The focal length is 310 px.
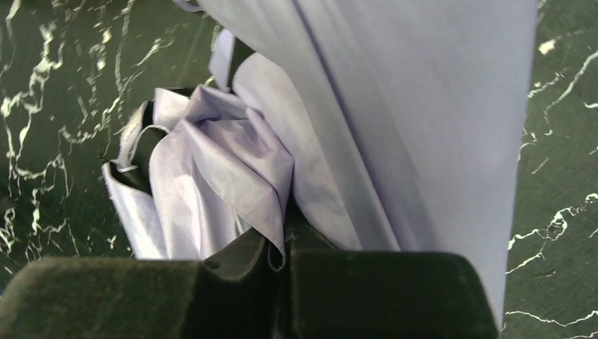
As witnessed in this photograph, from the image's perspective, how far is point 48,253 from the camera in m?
0.33

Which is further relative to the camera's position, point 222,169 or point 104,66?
point 104,66

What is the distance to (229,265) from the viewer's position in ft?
0.24

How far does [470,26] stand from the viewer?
161 mm

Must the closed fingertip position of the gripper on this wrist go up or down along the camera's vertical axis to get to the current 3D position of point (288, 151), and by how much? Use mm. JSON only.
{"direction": "up", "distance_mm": 27}

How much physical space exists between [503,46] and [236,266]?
17.4 centimetres

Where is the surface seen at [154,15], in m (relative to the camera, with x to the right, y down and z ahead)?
(-0.102, -0.111, 0.214)

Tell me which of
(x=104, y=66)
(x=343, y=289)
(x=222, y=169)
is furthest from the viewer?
(x=104, y=66)

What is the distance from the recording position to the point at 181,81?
22.2 cm

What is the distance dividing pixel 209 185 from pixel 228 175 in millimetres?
14

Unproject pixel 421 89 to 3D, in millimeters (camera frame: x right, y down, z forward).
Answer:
(71, -48, 176)

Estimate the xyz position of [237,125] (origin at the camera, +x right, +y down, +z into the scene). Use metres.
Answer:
(-0.032, -0.024, 0.155)

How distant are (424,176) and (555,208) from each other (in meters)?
0.07

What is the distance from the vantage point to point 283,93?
0.15 meters

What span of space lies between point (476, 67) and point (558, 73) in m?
0.04

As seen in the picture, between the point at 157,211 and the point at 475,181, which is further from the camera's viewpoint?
the point at 475,181

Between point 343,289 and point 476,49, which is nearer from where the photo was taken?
point 343,289

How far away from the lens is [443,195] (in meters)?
0.19

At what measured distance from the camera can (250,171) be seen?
13.2 cm

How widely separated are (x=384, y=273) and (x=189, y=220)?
0.446ft

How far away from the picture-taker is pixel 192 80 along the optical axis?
21.9 cm

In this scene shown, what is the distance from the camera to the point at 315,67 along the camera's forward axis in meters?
0.17

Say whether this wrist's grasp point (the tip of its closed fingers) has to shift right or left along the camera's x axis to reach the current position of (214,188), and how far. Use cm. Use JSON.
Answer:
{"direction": "left", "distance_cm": 3.0}

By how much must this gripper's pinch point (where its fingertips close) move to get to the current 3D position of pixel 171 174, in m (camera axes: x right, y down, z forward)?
(-0.056, -0.017, 0.002)

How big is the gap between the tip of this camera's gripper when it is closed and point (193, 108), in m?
0.07

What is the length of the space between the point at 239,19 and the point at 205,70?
0.184ft

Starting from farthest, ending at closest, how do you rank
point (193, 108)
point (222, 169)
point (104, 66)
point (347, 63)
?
1. point (104, 66)
2. point (347, 63)
3. point (193, 108)
4. point (222, 169)
